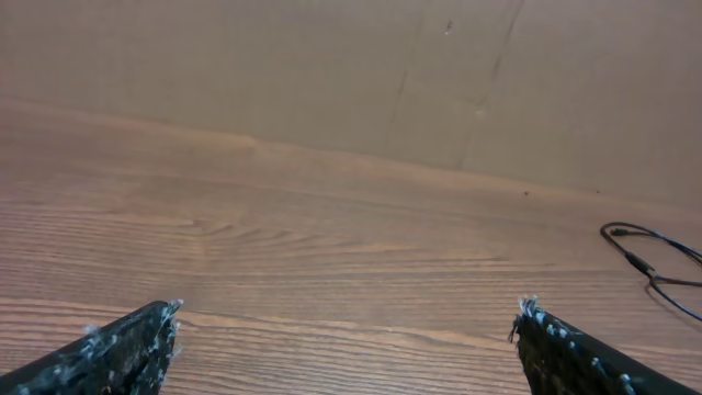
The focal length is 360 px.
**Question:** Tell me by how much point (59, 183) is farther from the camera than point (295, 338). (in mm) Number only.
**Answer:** 108

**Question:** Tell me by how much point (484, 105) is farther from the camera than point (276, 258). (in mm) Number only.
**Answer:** 252

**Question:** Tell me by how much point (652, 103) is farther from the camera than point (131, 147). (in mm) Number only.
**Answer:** 137

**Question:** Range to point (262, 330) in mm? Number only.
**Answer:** 284

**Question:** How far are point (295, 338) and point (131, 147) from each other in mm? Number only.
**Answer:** 384

